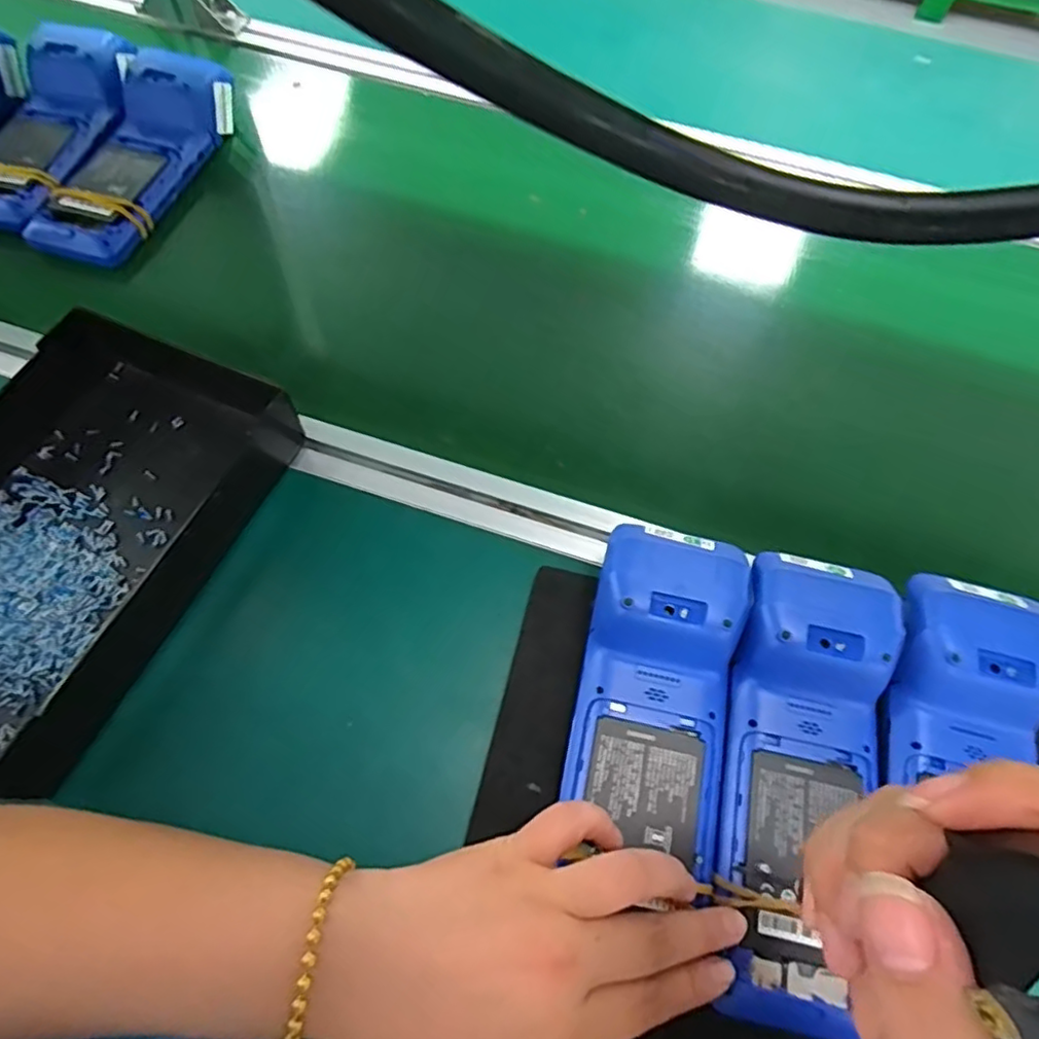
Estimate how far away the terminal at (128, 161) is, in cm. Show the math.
Edges: (206, 59), (79, 263)
Real size: about 20.6 cm
Size in pixels = sqrt((206 - 79)^2 + (263 - 59)^2) = 240 px
Focal length: about 630 px
Distance from the camera = focal length * real size / size in pixels = 630 * 20.6 / 240 = 54.1 cm
